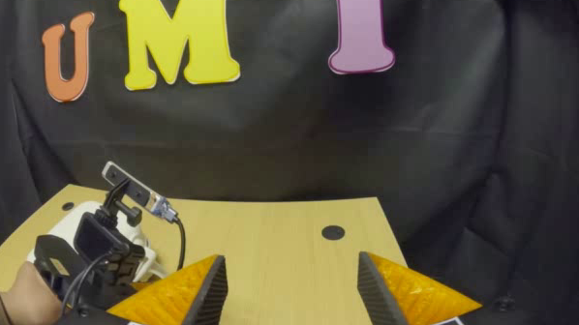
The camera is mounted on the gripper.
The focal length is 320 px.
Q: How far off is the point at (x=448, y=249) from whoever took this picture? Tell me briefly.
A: 94.6 cm, roughly.
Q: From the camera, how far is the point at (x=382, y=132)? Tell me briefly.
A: 77.2 cm.
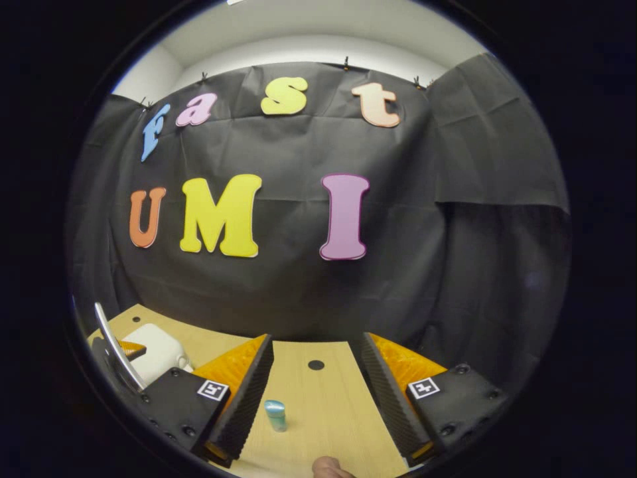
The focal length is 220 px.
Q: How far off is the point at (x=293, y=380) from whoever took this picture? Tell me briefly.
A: 52.5 cm, roughly.
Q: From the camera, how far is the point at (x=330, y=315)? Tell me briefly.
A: 75.4 cm.
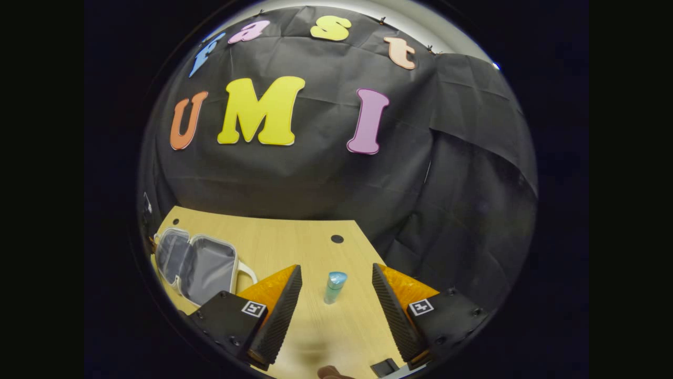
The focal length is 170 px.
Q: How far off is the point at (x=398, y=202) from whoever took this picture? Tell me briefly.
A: 91.4 cm, roughly.
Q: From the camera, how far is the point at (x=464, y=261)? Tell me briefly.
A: 66.9 cm.
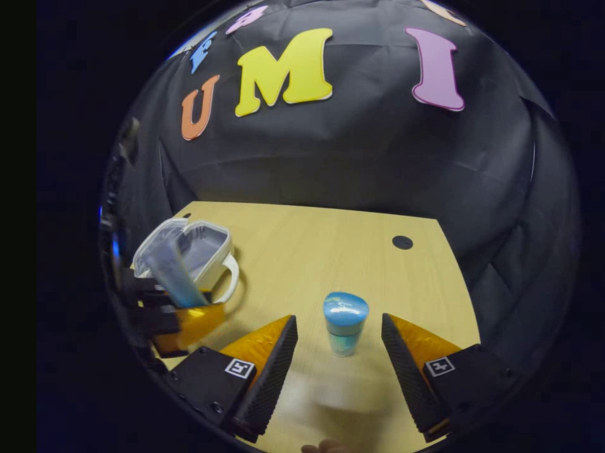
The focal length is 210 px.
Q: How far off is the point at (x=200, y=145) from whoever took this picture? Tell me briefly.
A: 69.0 cm, roughly.
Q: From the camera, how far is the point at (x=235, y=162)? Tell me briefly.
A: 70.7 cm.
